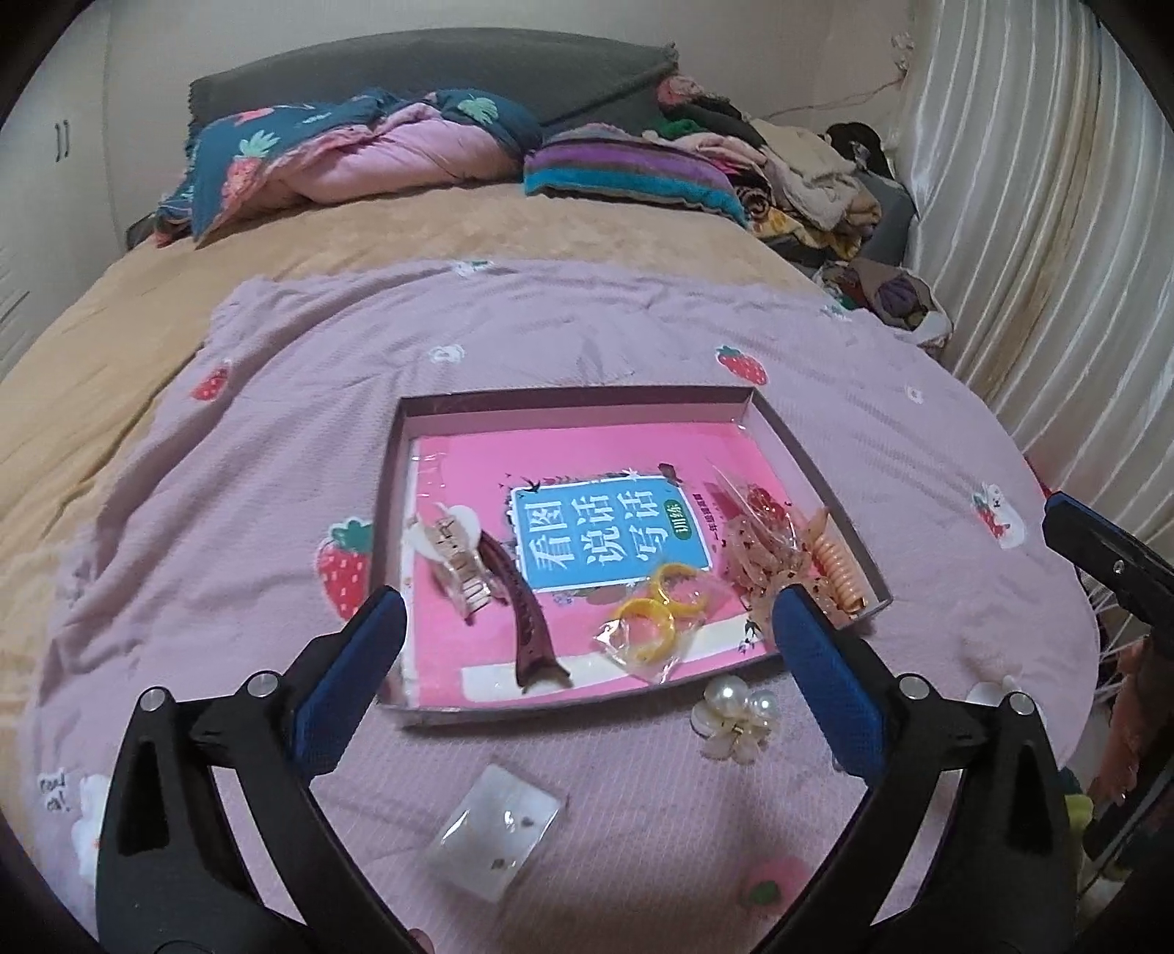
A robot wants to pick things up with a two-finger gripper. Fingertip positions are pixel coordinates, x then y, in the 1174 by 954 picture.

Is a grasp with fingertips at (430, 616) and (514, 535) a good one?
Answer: Yes

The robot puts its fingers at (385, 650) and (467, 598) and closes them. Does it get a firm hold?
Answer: No

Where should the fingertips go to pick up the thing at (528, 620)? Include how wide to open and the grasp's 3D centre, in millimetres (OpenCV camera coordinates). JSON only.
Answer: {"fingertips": [[473, 619], [535, 576]], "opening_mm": 45, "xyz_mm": [-45, 72, 242]}

